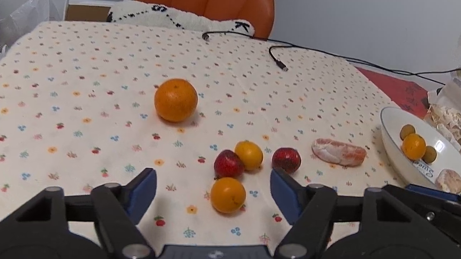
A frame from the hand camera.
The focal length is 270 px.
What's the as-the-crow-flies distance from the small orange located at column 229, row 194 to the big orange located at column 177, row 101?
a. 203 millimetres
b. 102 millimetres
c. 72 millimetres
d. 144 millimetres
b. 102 millimetres
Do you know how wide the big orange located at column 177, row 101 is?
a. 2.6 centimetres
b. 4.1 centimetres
b. 4.1 centimetres
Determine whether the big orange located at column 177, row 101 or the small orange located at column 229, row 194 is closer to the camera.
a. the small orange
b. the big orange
a. the small orange
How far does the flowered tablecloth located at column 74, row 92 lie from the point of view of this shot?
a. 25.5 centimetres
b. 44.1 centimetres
a. 25.5 centimetres
